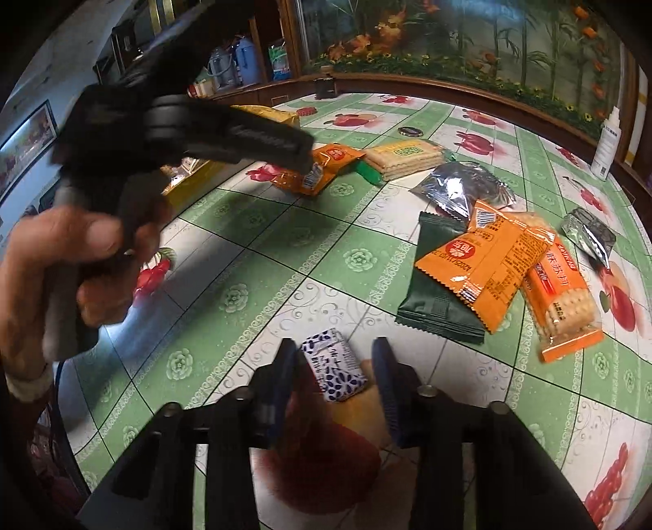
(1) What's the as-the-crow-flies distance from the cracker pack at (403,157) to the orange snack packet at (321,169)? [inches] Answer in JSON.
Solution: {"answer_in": 3.2}
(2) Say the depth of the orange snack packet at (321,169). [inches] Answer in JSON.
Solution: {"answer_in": 8.6}
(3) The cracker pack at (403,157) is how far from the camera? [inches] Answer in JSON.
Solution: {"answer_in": 8.5}
